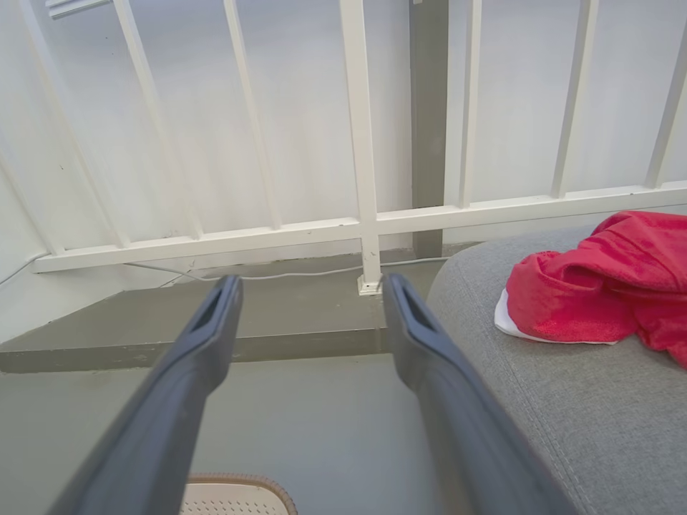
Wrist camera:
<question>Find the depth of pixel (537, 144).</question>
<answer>Roughly 96.2 centimetres</answer>
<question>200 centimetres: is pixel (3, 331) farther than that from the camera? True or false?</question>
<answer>False</answer>
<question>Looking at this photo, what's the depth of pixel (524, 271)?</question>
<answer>Roughly 32.7 centimetres</answer>
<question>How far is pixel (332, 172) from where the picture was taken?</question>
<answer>Roughly 98.8 centimetres</answer>
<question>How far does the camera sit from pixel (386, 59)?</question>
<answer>Roughly 86.6 centimetres</answer>
